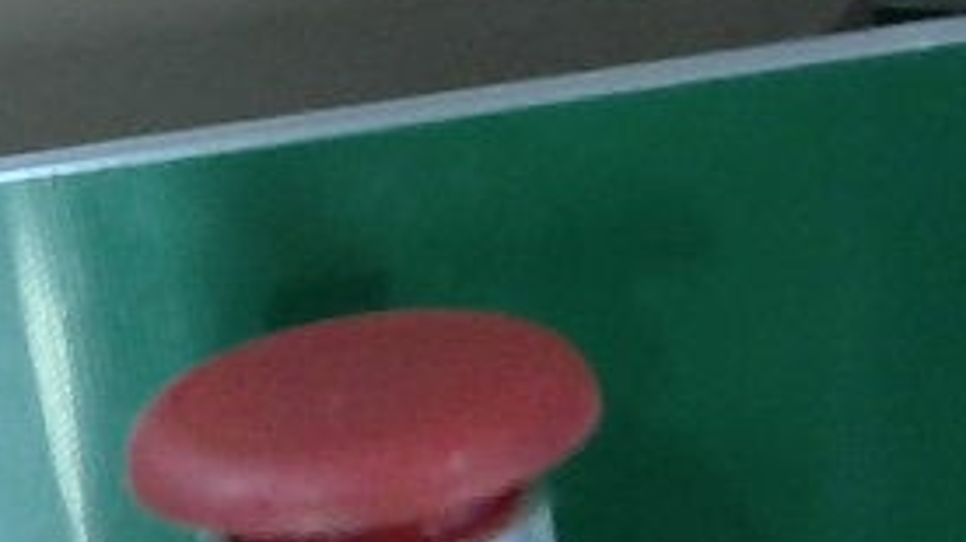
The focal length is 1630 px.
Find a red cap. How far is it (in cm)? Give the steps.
Pixel: (365, 417)
Edges: (130, 478), (601, 411)
Apparent span = √((601 − 130)² + (478 − 411)²) = 476 px
Actual span ≈ 4.3 cm
Distance from the camera = focal length × actual span / apparent span = 1630 × 4.3 / 476 = 14.7 cm
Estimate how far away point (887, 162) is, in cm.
15.6
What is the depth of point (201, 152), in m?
0.159
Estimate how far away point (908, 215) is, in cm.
15.7
